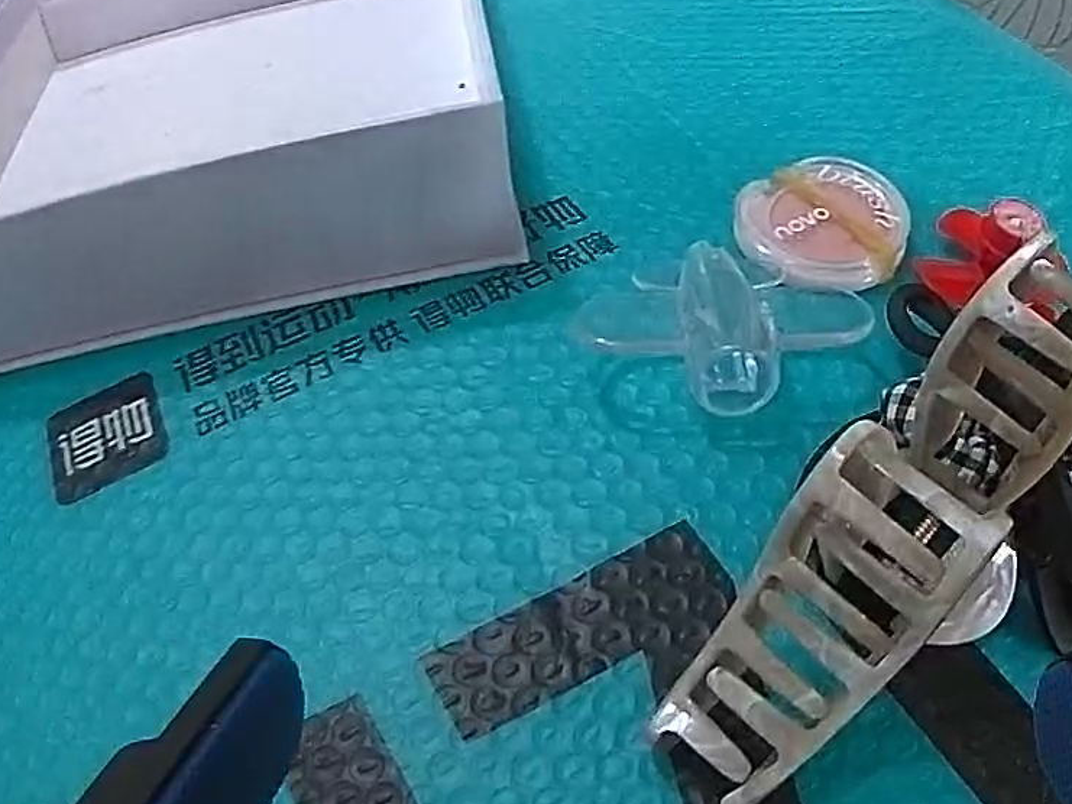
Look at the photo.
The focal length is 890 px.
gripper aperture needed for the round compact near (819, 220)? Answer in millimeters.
55 millimeters
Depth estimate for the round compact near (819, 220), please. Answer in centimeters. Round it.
26 centimeters
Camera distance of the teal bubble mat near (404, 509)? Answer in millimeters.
210 millimeters
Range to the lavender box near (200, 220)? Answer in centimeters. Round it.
22 centimeters
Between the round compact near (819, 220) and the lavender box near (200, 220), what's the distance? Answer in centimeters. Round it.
18 centimeters
